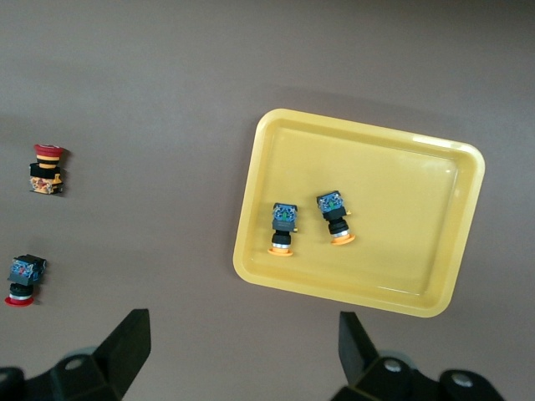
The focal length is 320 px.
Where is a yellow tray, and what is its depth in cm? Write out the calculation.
Pixel: (407, 185)
Opposite edges: (245, 191), (467, 234)
Apparent span = √((467 - 245)² + (234 - 191)²) = 226 px
Physical span ≈ 32.8 cm
Depth = focal length × physical span / apparent span = 320 × 32.8 / 226 = 46.4 cm
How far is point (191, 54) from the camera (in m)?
0.490
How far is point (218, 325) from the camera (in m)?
0.531
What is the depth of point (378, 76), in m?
0.475
